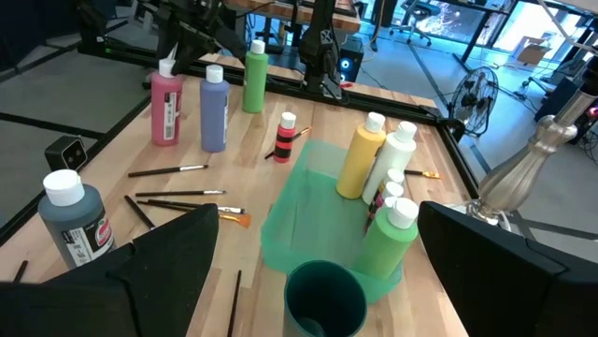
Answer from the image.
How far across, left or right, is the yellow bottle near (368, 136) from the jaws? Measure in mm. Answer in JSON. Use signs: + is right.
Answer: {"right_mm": 100}
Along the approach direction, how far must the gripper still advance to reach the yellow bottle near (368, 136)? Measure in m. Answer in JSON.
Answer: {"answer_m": 0.365}
